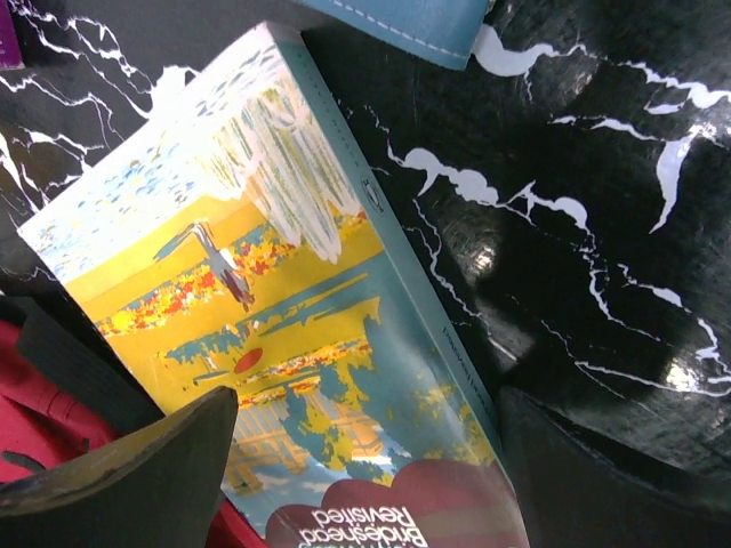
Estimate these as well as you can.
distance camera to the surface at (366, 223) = 0.116 metres
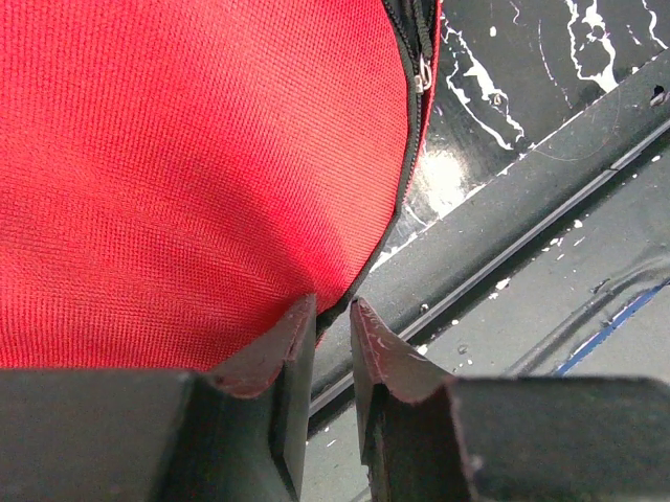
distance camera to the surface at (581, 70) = 0.187 metres
